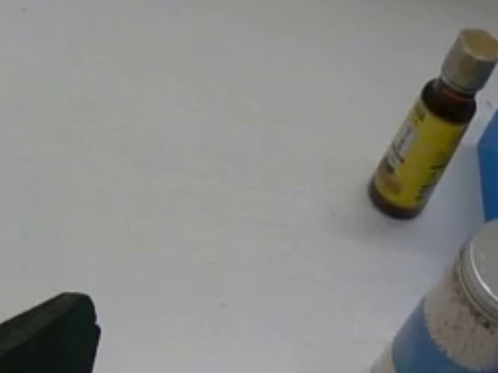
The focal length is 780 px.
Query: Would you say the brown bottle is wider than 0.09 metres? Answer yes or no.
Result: no
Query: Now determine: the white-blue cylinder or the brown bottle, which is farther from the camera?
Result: the brown bottle
